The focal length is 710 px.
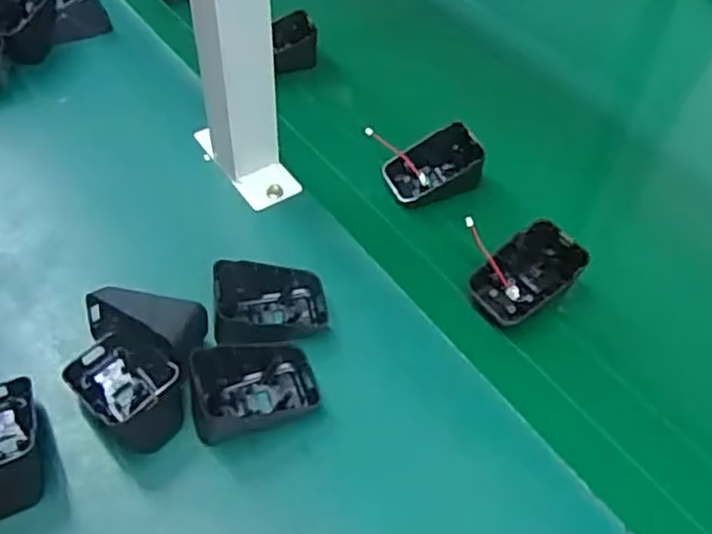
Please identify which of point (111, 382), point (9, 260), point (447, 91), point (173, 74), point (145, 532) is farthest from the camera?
point (447, 91)

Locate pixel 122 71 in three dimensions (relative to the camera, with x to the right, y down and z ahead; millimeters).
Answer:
(-205, -172, 602)

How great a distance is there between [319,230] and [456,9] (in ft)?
1.161

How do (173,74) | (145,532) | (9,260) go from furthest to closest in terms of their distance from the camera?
(173,74) > (9,260) > (145,532)

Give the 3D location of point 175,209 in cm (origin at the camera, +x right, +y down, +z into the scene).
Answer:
(-13.2, -4.3, 51.3)

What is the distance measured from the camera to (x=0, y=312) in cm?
44.4

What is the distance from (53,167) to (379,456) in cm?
32.6

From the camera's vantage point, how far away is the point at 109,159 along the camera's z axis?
0.537 m

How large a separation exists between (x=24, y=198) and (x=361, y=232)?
24.6 centimetres

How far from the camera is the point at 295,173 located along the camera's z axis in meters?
0.539

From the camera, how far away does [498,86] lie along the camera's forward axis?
27.26 inches

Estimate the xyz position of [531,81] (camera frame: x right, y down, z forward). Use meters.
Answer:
(0.176, -0.187, 0.703)

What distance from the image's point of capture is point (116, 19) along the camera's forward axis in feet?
2.095

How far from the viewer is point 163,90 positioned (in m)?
0.587

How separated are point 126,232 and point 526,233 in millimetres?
275

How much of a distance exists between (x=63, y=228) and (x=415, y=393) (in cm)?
26.7

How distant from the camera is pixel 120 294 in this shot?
1.383 feet

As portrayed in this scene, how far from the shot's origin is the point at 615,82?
2.386ft

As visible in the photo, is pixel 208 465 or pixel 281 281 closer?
pixel 208 465

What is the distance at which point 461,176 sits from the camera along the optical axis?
51.9cm

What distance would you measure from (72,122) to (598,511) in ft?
1.511

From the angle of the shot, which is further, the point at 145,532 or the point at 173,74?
the point at 173,74

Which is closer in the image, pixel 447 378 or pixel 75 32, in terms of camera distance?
pixel 447 378
